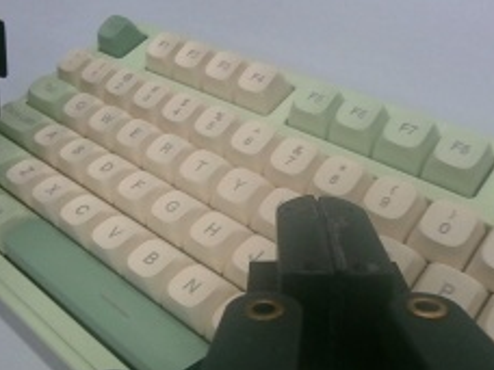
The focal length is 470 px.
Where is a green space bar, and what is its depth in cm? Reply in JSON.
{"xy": [141, 332], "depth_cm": 13.5}
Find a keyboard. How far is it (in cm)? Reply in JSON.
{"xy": [100, 200], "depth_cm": 17.8}
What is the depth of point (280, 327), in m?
0.069
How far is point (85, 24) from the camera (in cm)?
32.2
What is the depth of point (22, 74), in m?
0.292
